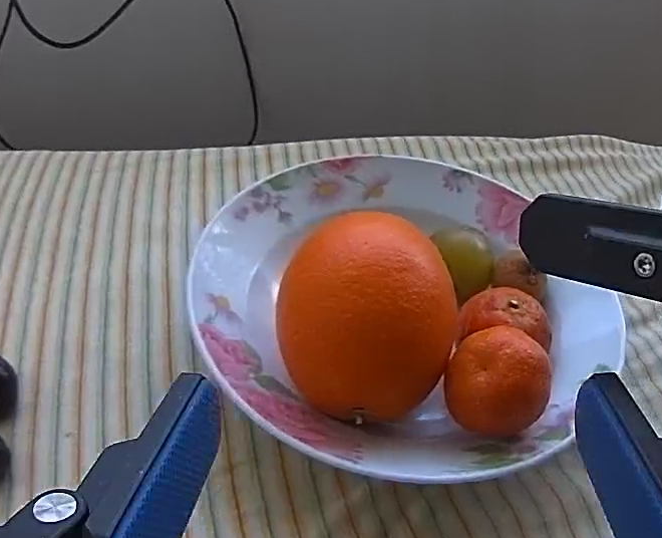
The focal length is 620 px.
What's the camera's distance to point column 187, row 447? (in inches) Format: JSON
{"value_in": 4}
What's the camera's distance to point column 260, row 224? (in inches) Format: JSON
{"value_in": 11}
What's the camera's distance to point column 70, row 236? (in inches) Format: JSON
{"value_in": 11}
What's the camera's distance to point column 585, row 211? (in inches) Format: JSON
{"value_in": 5}
